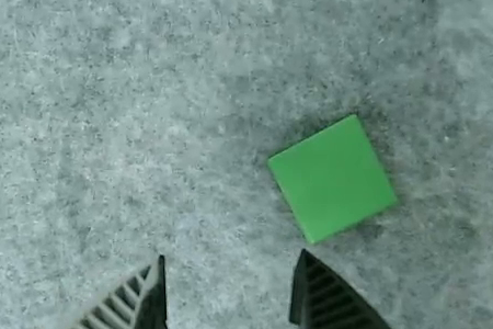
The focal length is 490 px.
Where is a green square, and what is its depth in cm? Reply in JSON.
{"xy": [333, 181], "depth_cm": 17.9}
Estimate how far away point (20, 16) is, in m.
0.19
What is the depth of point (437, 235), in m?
0.19
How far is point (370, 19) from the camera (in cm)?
18.3
